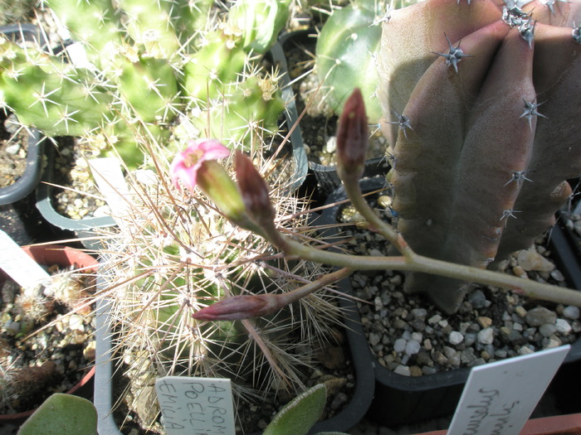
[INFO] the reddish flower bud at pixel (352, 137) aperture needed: 0.2 inches.
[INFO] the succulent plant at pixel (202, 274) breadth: 2.5 inches.
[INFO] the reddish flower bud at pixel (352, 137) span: 0.6 inches.
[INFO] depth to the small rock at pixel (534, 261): 9.3 inches.
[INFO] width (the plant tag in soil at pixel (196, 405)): 0.6 inches.
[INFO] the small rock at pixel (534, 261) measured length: 0.5 inches.
